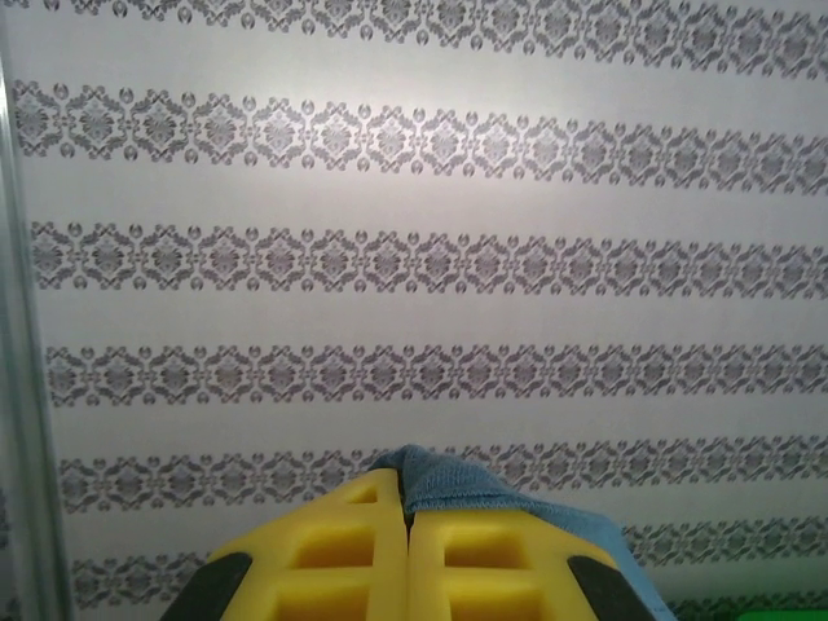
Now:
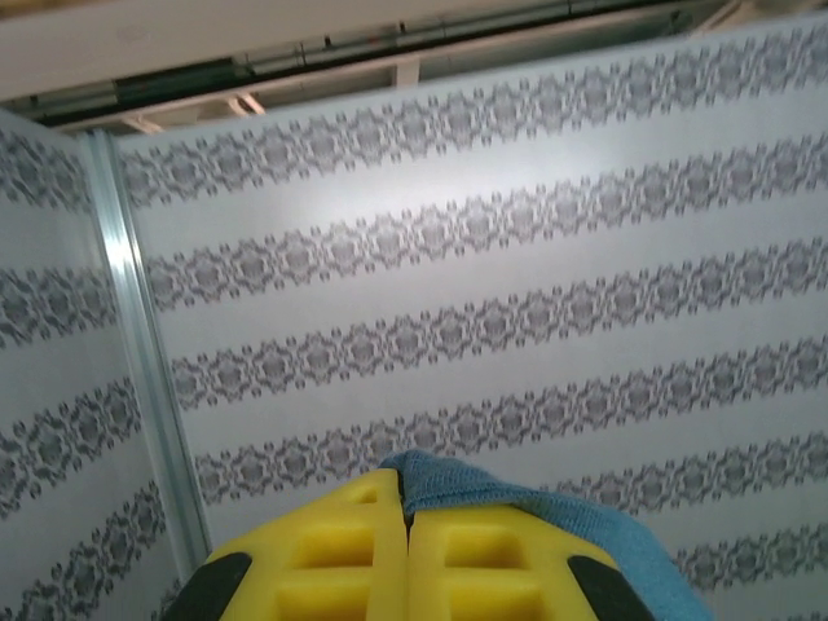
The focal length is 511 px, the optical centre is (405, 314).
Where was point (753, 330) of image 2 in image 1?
[695, 326]
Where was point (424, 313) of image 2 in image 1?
[361, 233]
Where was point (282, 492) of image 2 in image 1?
[153, 407]
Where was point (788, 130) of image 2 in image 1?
[785, 124]
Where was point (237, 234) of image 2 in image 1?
[146, 80]
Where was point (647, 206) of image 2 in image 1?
[629, 169]
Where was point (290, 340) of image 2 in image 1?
[193, 230]
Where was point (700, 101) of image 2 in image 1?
[712, 65]
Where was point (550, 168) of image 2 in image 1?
[539, 99]
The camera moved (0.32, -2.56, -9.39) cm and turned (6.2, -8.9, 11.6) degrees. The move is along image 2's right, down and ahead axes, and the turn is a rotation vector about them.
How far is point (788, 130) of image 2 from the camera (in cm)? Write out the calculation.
In image 1: (785, 124)
Lens distortion: small
Corrected for the turn = (785, 124) rotated by (-6.2, 8.9, -11.6) degrees = (855, 78)
Disparity in x = 855 - 788 = 67 px
Pixels from centre = 855 - 405 = 450 px
Depth = (focal length * move right - pixels from centre * move ahead) / disparity = (511 * 0.32 - 450 * (-9.39)) / 67 = (163.52 - (-4225.5)) / 67 = 4389.02 / 67 = 65.5 cm
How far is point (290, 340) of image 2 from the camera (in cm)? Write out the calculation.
In image 1: (193, 230)
Lens distortion: small
Corrected for the turn = (193, 230) rotated by (-6.2, 8.9, -11.6) degrees = (276, 322)
Disparity in y = 322 - 340 = -18 px
Pixels from centre = 322 - 314 = 8 px
Depth = (focal length * move down - pixels from centre * move ahead) / disparity = (511 * (-2.56) - 8 * (-9.39)) / (-18) = (-1308.16 - (-75.12)) / (-18) = -1233.04 / (-18) = 68.5 cm
